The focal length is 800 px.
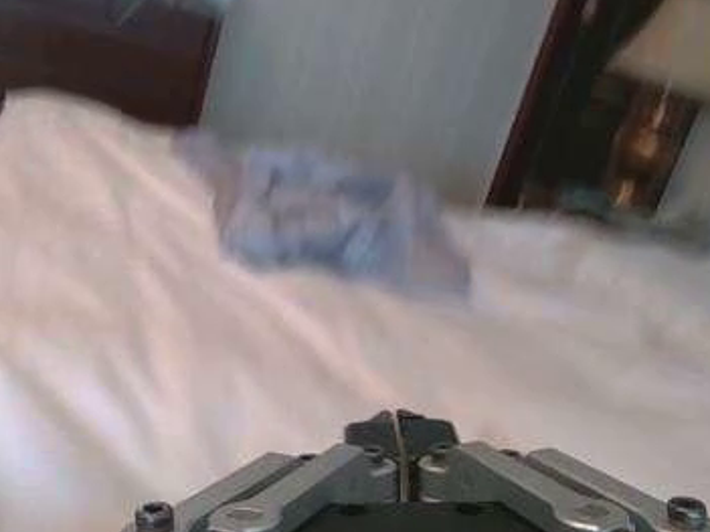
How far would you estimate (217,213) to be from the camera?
1126 mm

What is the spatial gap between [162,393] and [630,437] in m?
0.503

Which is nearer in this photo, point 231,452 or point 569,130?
point 231,452

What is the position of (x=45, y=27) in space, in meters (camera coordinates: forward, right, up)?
(2.704, -1.063, 0.820)

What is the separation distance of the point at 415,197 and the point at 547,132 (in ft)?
8.665

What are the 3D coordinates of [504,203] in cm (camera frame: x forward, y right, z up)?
(391.1, 73.3, 30.9)

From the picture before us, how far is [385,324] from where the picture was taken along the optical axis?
3.148 feet

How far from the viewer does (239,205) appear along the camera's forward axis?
1076 millimetres

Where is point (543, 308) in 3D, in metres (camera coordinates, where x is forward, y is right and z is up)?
(1.253, 0.295, -0.066)

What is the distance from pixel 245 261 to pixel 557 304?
55.7 cm

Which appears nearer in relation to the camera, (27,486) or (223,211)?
(27,486)

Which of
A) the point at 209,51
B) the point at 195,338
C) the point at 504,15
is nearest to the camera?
the point at 195,338

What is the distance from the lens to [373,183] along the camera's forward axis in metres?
1.273

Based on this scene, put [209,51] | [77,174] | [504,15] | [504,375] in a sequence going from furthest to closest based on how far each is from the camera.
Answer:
[504,15] → [209,51] → [77,174] → [504,375]

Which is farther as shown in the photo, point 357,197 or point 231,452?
point 357,197

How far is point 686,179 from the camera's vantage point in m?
2.764

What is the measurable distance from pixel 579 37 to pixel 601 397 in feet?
10.041

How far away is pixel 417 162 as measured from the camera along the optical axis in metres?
3.837

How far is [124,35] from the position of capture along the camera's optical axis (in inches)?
109.69

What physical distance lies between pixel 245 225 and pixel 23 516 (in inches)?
23.13

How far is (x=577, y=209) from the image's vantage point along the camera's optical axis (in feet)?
8.062

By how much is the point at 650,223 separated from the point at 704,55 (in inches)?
21.47

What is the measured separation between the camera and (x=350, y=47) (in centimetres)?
352.5
